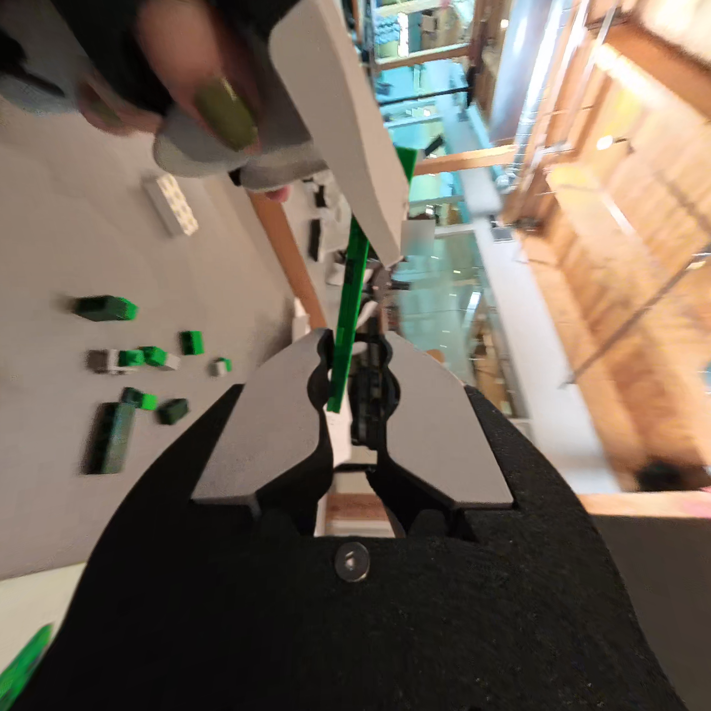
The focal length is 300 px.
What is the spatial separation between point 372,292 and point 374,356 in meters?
1.457

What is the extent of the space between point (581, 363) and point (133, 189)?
4828 millimetres

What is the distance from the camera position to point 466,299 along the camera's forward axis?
4907mm

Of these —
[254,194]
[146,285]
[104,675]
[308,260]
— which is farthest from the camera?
[308,260]

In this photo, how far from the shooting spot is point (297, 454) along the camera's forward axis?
7.2cm

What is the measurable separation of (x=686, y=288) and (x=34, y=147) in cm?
412.5

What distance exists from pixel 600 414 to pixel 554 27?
422.1cm

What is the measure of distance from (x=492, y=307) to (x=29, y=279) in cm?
518.9

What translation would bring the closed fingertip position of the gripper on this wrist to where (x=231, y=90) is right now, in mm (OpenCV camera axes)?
(-28, -51, -76)

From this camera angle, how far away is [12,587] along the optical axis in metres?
0.105

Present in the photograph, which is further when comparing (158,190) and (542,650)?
(158,190)

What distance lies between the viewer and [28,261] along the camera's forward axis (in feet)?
0.380

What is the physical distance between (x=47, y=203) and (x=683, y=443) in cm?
429.8

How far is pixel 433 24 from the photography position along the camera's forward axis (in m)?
4.973

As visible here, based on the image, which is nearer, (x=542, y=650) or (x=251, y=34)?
(x=542, y=650)

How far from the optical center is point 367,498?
2301mm

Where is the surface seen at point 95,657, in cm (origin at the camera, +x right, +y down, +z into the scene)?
(-3.5, 4.0, 4.0)

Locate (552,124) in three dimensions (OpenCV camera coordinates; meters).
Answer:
(2.720, -3.190, 4.114)

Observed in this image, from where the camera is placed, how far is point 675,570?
0.366 meters

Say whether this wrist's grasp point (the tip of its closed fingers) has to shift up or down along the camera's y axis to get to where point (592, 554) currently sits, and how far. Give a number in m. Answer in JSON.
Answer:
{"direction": "down", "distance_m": 0.046}

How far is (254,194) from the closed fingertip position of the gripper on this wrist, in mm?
242

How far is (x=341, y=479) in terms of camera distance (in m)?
3.664

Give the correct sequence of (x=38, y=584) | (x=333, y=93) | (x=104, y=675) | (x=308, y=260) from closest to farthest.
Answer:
(x=104, y=675), (x=333, y=93), (x=38, y=584), (x=308, y=260)

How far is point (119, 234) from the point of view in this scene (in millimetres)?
156

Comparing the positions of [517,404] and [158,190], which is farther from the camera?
[517,404]

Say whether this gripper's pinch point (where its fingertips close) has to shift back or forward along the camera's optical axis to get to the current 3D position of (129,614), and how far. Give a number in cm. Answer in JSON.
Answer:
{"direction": "back", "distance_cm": 10.0}

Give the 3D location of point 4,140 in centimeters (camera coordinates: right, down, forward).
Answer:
(-13.0, -8.0, 11.1)
